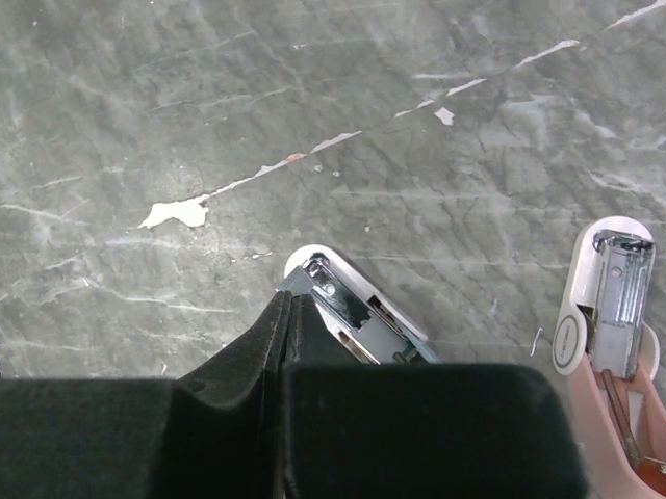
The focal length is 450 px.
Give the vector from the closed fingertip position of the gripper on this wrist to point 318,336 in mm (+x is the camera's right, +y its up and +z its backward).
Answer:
(10, -2, 45)

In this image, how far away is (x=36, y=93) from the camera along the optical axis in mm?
229

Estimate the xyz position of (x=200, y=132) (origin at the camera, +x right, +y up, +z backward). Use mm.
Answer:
(-65, 57, -216)

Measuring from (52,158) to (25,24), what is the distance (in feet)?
0.248

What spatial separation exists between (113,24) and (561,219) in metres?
0.235

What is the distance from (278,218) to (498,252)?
0.325ft

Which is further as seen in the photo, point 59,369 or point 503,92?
point 59,369

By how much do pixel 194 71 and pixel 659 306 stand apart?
23.2 centimetres

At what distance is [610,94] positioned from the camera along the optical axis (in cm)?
19.4

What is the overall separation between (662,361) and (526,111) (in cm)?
11.7

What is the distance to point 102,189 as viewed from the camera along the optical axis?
0.729 ft

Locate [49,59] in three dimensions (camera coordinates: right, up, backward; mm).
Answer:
(-150, 100, -228)

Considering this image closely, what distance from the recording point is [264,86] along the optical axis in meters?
0.213

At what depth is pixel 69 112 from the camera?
226mm

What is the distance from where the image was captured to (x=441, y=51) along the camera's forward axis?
0.203 meters

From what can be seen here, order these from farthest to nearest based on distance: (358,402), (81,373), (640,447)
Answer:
(81,373) > (640,447) > (358,402)

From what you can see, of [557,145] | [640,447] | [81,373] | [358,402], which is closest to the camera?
[358,402]

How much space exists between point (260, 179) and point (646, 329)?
6.66 inches

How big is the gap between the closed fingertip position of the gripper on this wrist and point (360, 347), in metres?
0.048

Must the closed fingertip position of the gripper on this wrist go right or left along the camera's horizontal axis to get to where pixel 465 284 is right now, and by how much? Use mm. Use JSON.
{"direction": "right", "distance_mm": 70}

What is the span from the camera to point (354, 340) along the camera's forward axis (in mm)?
185

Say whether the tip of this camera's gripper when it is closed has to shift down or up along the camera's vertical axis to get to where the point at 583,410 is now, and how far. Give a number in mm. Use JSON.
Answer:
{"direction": "down", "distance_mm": 38}

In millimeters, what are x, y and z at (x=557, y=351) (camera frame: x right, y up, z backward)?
(91, -41, -186)

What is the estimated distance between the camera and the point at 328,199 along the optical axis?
0.681 feet

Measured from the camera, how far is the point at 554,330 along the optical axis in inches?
7.64

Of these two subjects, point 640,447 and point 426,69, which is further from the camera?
point 426,69

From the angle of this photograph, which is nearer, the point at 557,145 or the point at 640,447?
the point at 640,447
